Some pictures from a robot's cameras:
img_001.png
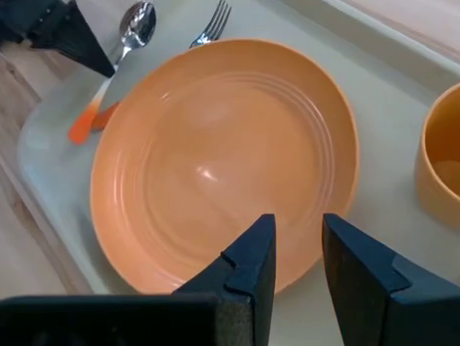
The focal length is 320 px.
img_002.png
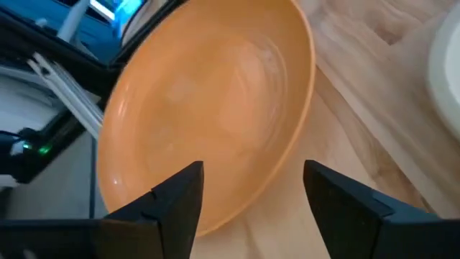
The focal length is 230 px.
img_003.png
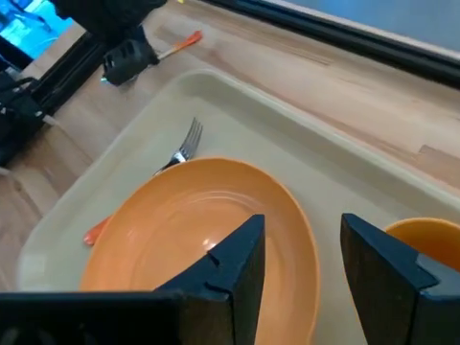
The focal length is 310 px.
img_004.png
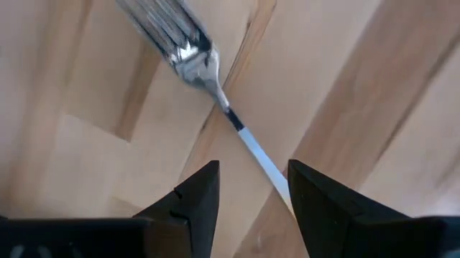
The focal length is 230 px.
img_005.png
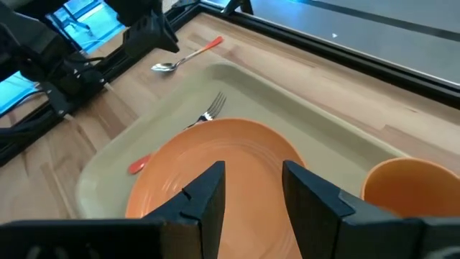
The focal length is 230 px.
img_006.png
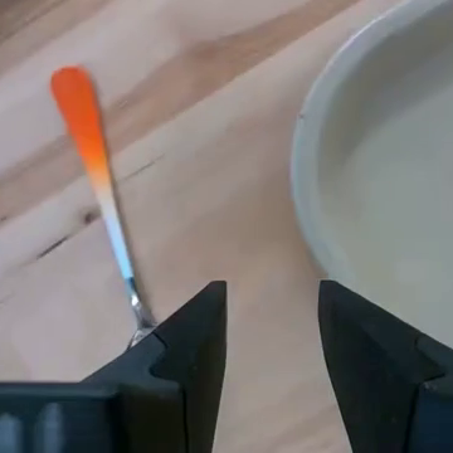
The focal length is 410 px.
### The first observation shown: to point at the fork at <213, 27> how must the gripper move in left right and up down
left: 3.1 inches, then up: 3.2 inches

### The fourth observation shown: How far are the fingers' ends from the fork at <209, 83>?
2.1 inches

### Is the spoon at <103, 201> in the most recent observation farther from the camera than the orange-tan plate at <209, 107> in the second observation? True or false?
false

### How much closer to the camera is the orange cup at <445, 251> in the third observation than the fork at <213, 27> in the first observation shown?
7.4 inches

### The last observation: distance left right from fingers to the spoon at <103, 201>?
left: 2.9 inches

